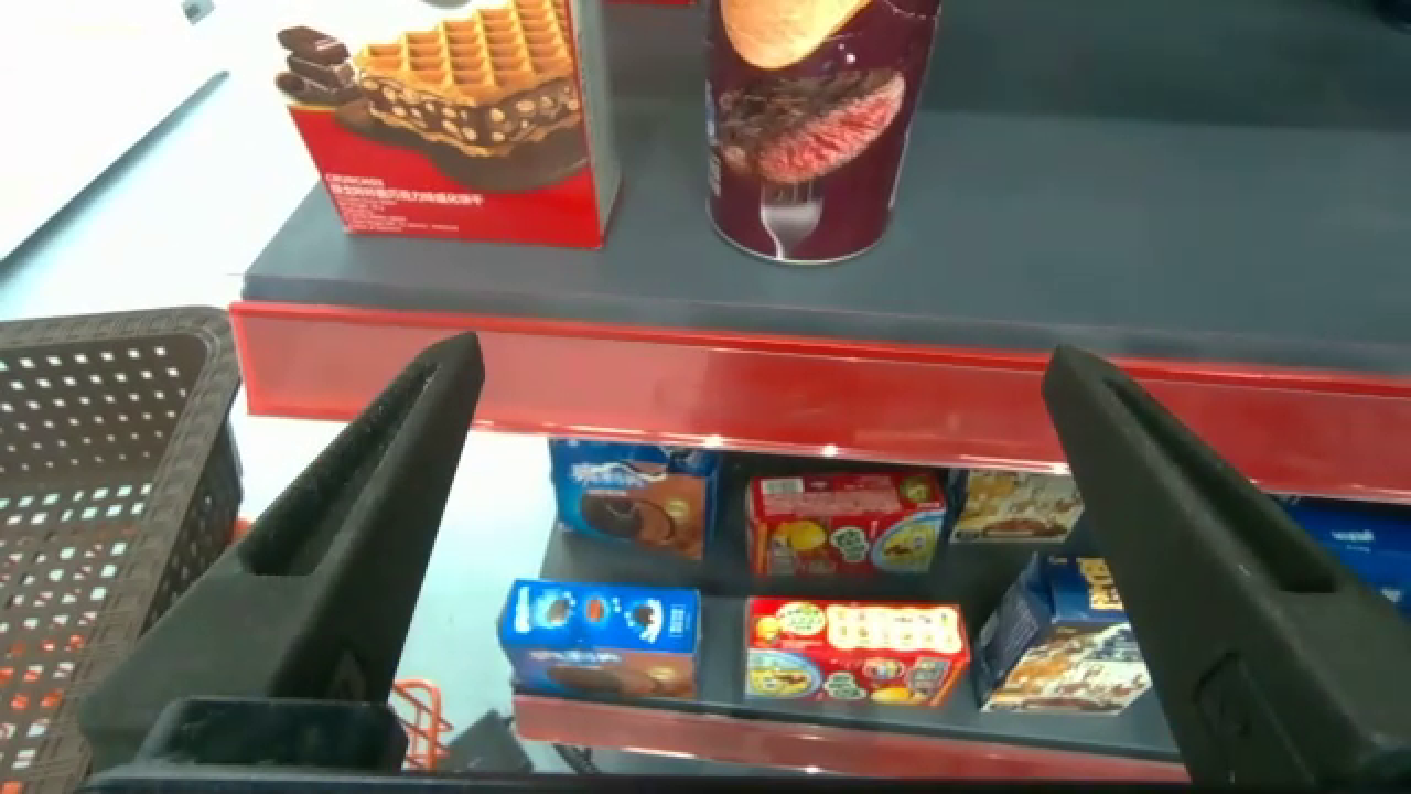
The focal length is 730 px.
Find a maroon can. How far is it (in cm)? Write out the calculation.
Position in the image: (805, 122)
Edges: (708, 131), (909, 131)
Apparent span = 909 − 708 = 201 px
True span ≈ 5.8 cm
Distance from the camera = focal length × true span ÷ apparent span = 730 × 5.8 ÷ 201 = 21.1 cm
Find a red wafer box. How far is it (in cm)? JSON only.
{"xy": [455, 111], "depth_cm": 20.9}
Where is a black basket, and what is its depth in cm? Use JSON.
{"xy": [100, 486], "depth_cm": 33.6}
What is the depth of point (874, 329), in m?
0.22
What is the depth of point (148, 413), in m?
0.32
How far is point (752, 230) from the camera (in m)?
0.23
